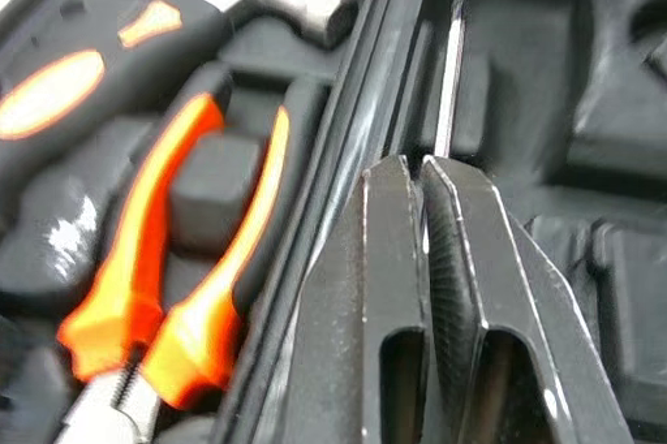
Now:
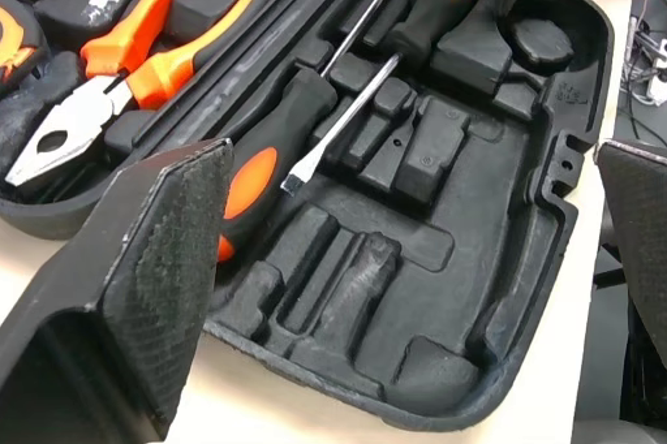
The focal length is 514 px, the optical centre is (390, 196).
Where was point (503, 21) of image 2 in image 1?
[642, 51]
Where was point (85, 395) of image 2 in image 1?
on the gripper
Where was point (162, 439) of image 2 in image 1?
out of view
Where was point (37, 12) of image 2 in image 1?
out of view
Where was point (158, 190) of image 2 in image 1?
out of view
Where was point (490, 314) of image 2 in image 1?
out of view
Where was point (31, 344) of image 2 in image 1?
on the gripper
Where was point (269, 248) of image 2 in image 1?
out of view
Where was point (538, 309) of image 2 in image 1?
out of view
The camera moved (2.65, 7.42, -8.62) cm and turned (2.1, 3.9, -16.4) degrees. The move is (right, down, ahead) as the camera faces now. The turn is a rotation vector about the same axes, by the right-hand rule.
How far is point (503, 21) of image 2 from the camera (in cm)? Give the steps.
Match in image 1: (642, 51)
Lens distortion: small
Corrected for the turn = (642, 51) rotated by (-2.1, -3.9, 16.4) degrees = (625, 144)
Shift in y = 144 - 21 = 123 px
Pixels from centre = 144 - 196 = -52 px
Depth = (focal length * move down - pixels from centre * move ahead) / shift = (514 * 7.42 - (-52) * (-8.62)) / 123 = (3813.88 - 448.24) / 123 = 3365.64 / 123 = 27.4 cm
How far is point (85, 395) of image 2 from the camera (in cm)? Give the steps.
Match in image 1: it moves with the camera, so can't triangulate
Estimated depth ≈ 5.9 cm
